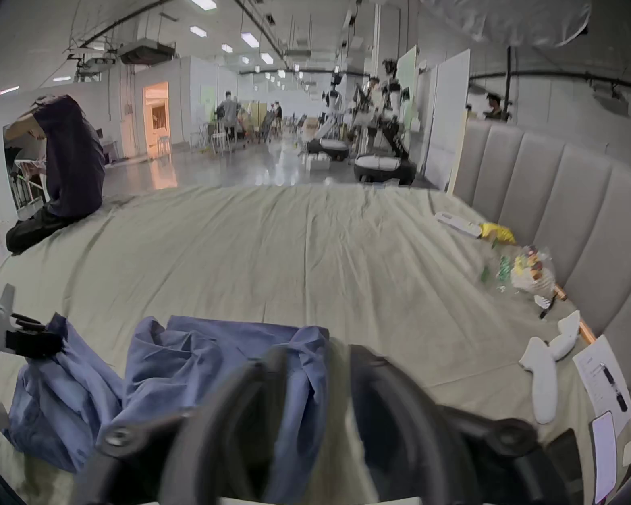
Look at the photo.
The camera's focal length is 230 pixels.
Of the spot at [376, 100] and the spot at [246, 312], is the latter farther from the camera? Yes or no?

no

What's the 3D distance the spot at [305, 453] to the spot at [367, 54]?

766cm

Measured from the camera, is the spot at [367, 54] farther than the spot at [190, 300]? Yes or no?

yes

